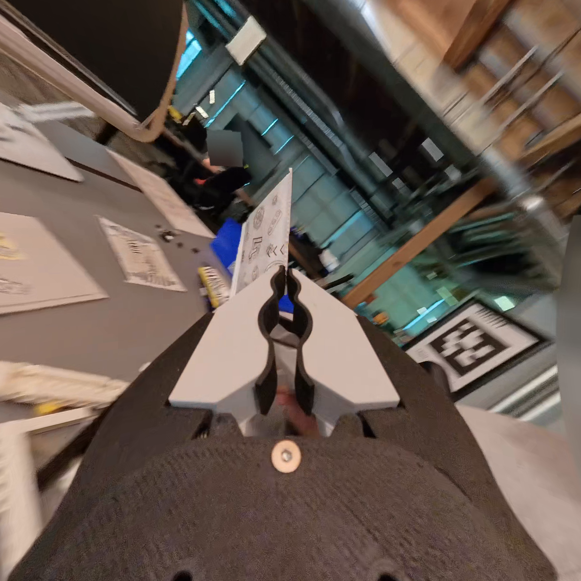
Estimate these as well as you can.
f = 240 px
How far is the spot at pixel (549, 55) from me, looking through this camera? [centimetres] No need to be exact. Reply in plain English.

From where the picture was taken, the spot at pixel (549, 55) is about 201 cm away.

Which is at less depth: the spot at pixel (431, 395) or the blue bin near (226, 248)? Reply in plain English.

Between the spot at pixel (431, 395) and the blue bin near (226, 248), the one that comes first in depth is the spot at pixel (431, 395).

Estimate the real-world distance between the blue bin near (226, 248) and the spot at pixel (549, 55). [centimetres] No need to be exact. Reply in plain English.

Measured in 3D, the distance from the blue bin near (226, 248) to the spot at pixel (549, 55) is 322 cm.

